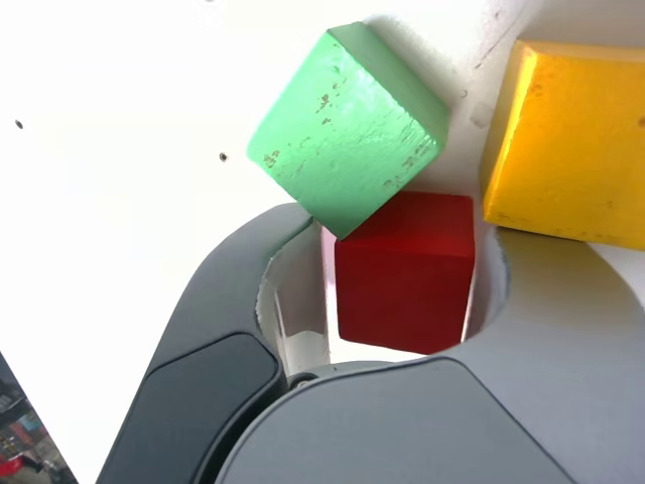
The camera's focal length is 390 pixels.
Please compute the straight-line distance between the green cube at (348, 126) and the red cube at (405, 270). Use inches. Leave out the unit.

1.6

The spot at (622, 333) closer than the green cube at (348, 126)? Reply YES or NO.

YES.

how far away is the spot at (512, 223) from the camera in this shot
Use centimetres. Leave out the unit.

9.3

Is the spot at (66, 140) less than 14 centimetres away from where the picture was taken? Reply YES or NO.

NO.

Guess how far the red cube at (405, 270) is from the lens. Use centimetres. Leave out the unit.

10.8

